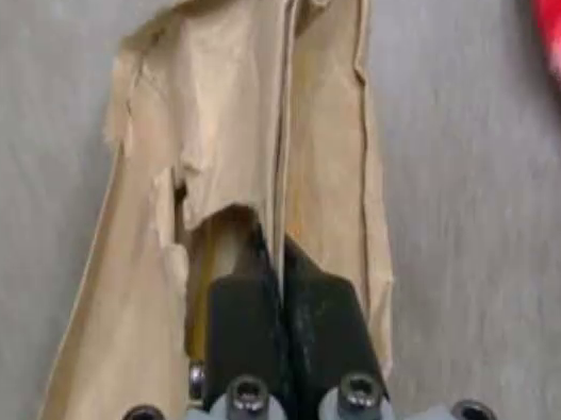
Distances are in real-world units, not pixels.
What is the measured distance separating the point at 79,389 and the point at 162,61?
88 millimetres

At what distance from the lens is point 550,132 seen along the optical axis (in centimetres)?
27.5

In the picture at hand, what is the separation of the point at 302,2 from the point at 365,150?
0.129ft

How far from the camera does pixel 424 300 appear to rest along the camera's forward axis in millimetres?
220

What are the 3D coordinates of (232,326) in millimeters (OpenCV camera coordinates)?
(-11, 19, 112)

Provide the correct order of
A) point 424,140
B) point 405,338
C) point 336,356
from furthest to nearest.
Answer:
1. point 424,140
2. point 405,338
3. point 336,356

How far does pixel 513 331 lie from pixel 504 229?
0.124 ft

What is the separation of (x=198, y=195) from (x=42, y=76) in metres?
0.11

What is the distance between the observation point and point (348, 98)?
173 millimetres

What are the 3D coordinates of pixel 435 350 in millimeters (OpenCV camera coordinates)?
(61, 42, 211)

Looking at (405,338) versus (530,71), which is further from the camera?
(530,71)

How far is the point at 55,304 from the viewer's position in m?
0.18

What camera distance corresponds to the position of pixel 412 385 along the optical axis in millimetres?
203

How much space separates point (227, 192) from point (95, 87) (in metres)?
0.11

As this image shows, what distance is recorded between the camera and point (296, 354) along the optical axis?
11.0cm

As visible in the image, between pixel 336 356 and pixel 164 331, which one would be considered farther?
pixel 164 331

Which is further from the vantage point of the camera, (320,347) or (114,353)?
(114,353)

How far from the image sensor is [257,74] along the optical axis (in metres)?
0.16

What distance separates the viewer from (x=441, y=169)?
25.0cm

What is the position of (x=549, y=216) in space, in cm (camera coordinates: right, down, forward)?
(12.3, 0.3, 25.3)

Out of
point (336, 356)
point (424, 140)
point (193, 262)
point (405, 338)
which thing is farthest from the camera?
point (424, 140)

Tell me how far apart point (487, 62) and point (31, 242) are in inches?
9.20

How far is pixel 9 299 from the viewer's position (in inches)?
7.04
